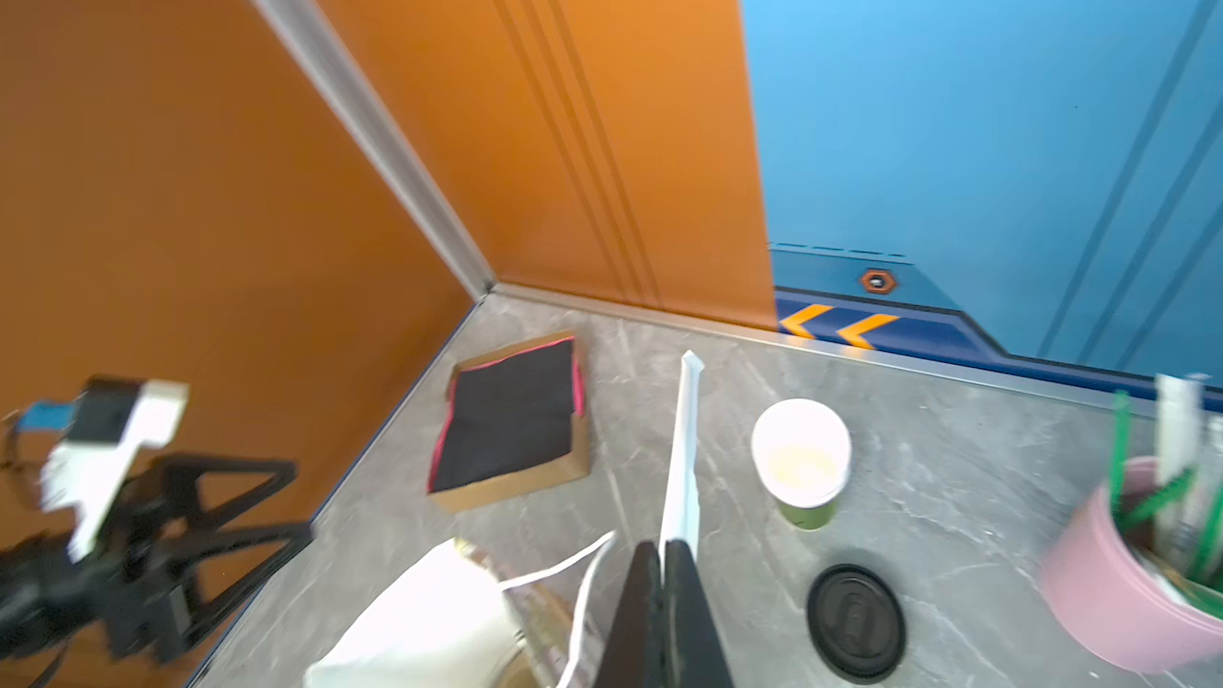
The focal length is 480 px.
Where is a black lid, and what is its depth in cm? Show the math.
Pixel: (857, 627)
Edges: (811, 636), (901, 611)
Size in pixels = √((901 - 811)² + (636 - 611)²) = 93 px
Actual size ≈ 8.5 cm
Distance = focal length · actual size / size in pixels = 480 · 8.5 / 93 = 43.9 cm
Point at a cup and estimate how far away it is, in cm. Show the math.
Pixel: (800, 439)
Edges: (755, 464), (849, 464)
Size in pixels = 849 - 755 = 94 px
Actual size ≈ 8.5 cm
Distance = focal length · actual size / size in pixels = 480 · 8.5 / 94 = 43.4 cm
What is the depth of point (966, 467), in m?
0.540
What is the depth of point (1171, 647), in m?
0.356
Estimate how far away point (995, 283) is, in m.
0.540
